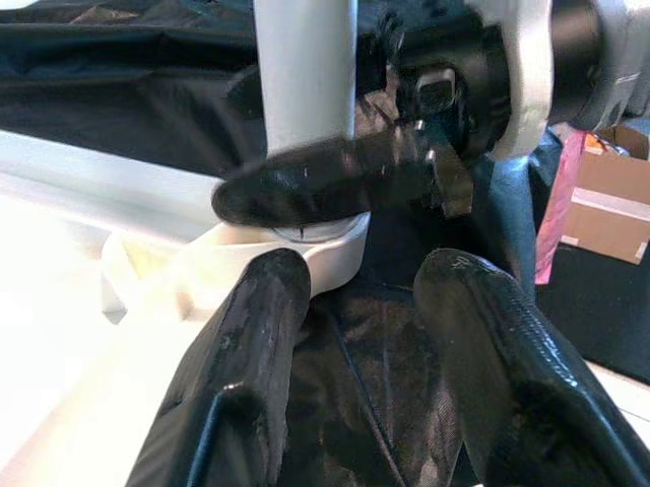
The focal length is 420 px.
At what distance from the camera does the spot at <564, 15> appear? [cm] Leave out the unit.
12.4

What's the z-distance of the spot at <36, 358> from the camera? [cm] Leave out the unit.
17.1

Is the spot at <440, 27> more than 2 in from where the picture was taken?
Yes

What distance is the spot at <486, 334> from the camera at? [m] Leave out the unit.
0.067

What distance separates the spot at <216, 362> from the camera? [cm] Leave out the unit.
6.1

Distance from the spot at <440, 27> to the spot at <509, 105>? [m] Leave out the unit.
0.031

